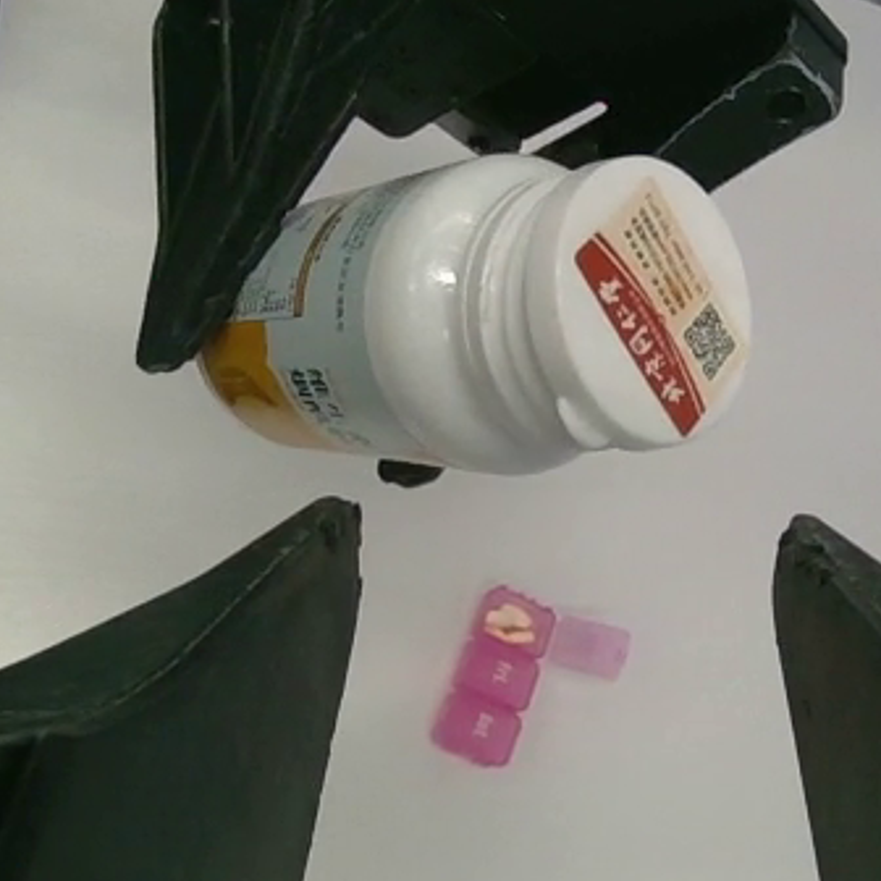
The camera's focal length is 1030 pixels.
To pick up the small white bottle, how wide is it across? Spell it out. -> Five centimetres
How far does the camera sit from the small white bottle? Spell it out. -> Thirteen centimetres
